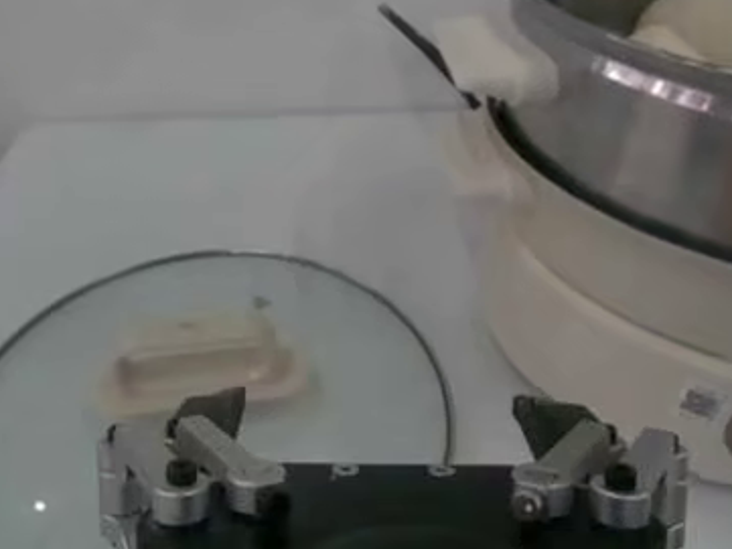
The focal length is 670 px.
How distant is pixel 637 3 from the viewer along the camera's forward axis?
42.2 cm

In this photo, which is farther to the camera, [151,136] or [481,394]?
[151,136]

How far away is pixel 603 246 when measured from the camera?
0.32m

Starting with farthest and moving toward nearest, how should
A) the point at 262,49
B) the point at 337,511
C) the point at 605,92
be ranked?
1. the point at 262,49
2. the point at 605,92
3. the point at 337,511

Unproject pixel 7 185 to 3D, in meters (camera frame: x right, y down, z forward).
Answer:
(-0.308, -0.076, 0.557)

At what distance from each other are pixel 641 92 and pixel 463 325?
0.715 feet

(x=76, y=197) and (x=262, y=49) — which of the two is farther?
(x=262, y=49)

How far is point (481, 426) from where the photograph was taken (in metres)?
0.39

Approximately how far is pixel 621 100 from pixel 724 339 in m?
0.12

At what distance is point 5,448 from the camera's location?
1.179ft

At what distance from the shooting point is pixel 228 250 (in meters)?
0.50

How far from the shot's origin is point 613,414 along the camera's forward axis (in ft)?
1.20

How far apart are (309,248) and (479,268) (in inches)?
5.08

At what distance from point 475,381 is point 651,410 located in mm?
105

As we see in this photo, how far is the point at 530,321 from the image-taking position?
1.271ft

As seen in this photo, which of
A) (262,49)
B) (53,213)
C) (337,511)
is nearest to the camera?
(337,511)

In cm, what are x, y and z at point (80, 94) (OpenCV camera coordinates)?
(-27.5, -17.3, 62.2)

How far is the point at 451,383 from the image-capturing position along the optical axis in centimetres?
41.7

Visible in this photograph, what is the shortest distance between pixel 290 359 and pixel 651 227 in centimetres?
20.8

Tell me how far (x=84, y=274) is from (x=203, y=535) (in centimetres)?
37.6

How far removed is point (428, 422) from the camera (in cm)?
39.1

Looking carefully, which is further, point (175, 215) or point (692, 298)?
point (175, 215)

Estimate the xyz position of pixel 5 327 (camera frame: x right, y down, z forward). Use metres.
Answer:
(-0.239, 0.035, 0.433)
